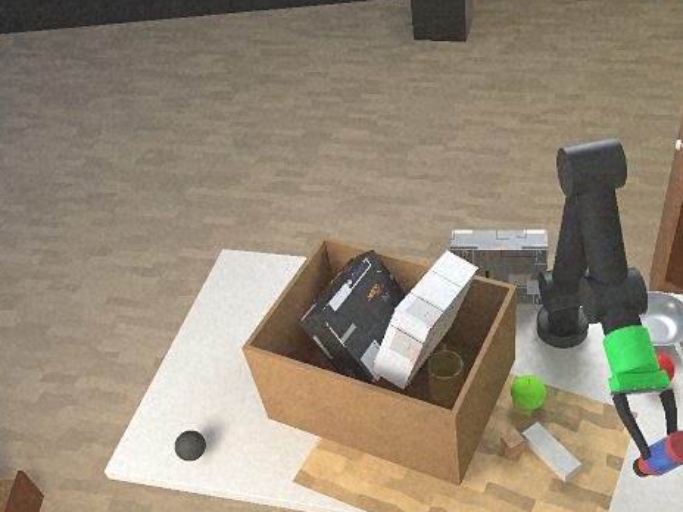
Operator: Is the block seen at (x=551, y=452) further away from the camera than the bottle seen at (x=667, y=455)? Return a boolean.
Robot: true
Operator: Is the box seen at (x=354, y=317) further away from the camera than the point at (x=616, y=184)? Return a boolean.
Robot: true
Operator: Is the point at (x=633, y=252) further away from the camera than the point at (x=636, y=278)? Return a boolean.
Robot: true
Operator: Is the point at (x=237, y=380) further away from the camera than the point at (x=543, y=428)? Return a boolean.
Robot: true
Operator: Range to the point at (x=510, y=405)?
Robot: roughly 1.47 m
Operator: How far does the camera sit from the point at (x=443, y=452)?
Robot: roughly 1.31 m
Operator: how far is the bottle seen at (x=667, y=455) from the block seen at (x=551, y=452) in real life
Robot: roughly 0.31 m
